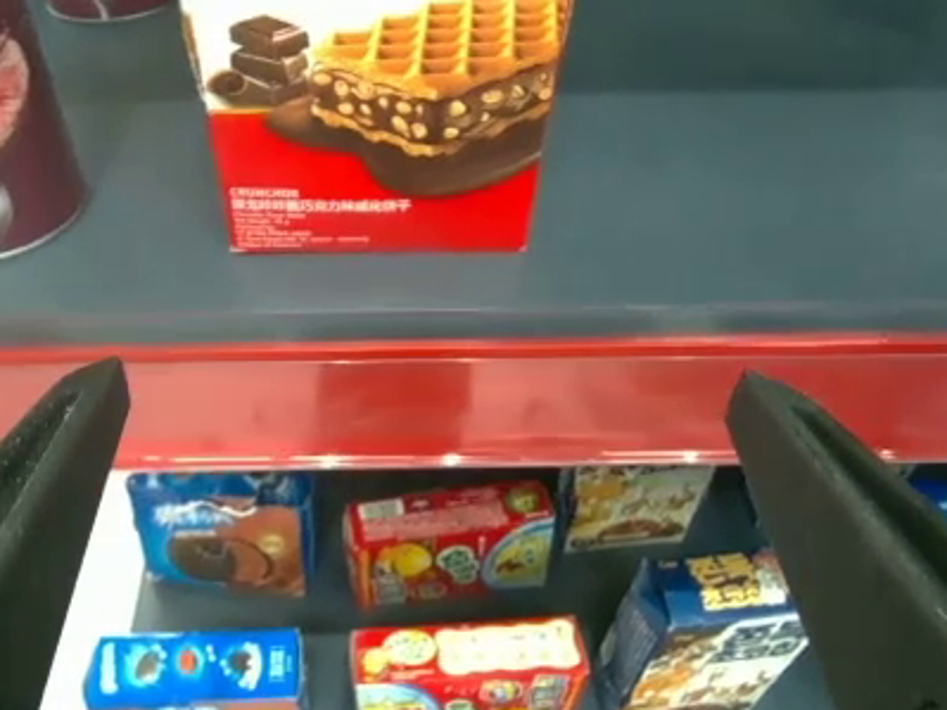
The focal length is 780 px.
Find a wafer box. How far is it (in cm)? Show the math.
Position in the image: (378, 98)
Endpoints: (212, 125), (547, 125)
Size in pixels = 547 − 212 = 335 px
Actual size ≈ 9.6 cm
Depth = focal length × actual size / size in pixels = 780 × 9.6 / 335 = 22.4 cm
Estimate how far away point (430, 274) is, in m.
0.244
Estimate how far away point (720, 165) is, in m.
0.283
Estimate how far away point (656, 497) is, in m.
0.583
